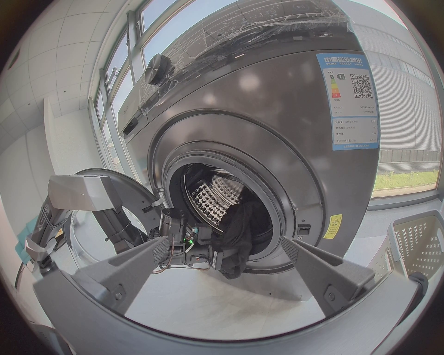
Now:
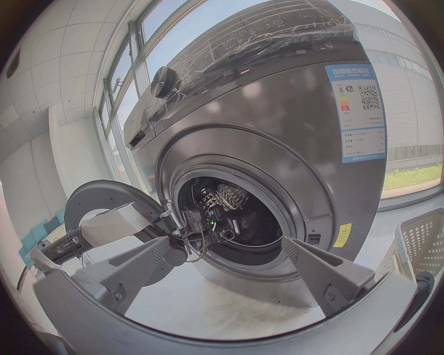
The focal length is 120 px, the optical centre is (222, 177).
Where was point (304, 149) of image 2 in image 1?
[295, 136]
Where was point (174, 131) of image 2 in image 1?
[167, 117]
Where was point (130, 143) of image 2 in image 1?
[124, 131]
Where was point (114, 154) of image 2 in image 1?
[109, 146]
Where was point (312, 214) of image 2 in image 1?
[302, 203]
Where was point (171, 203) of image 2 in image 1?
[163, 191]
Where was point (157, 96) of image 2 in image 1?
[150, 82]
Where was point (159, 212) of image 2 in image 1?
[151, 201]
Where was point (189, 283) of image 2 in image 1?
[182, 274]
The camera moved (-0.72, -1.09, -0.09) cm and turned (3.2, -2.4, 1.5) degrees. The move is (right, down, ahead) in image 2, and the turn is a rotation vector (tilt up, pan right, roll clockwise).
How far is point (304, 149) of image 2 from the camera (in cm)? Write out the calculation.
Match in image 1: (295, 136)
Lens distortion: too large to triangulate
Estimated depth ≈ 12.0 cm
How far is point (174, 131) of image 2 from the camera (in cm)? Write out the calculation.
Match in image 1: (167, 117)
Lens distortion: too large to triangulate
Estimated depth ≈ 20.6 cm
